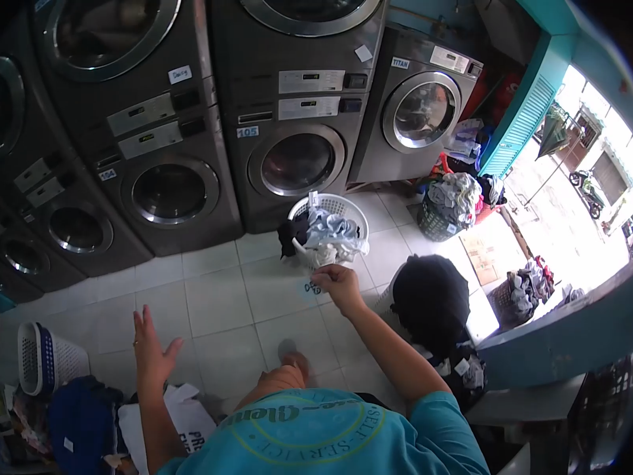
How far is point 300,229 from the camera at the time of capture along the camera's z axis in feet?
4.475

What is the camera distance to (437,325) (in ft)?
3.165

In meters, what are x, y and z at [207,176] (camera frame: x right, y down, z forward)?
(-0.556, -0.322, 1.139)

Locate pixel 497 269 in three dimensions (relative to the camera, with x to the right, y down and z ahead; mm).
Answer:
(1765, 268, 1852)

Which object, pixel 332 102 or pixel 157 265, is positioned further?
pixel 157 265

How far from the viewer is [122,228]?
114.0 centimetres

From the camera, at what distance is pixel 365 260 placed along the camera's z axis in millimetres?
1685

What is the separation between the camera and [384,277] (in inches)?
63.77

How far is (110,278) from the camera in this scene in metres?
1.471

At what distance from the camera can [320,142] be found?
57.97 inches

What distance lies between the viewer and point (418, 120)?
1.546m

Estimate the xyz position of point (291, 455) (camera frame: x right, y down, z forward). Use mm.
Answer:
(-22, 235, 183)

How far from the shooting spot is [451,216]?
5.331 ft

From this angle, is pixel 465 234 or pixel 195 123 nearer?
pixel 195 123

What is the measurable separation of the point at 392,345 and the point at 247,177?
1.116 metres

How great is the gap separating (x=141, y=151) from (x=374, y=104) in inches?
45.19

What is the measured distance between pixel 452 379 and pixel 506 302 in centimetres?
91.5

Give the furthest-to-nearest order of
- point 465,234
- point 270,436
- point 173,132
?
1. point 465,234
2. point 173,132
3. point 270,436

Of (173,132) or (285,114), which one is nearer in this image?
(173,132)

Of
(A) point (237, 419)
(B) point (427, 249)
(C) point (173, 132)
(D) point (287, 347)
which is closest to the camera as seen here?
(A) point (237, 419)

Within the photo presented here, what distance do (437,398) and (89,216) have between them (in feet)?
5.589

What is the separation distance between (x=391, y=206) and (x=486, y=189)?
0.880 meters

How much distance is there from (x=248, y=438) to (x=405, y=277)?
1.020 metres
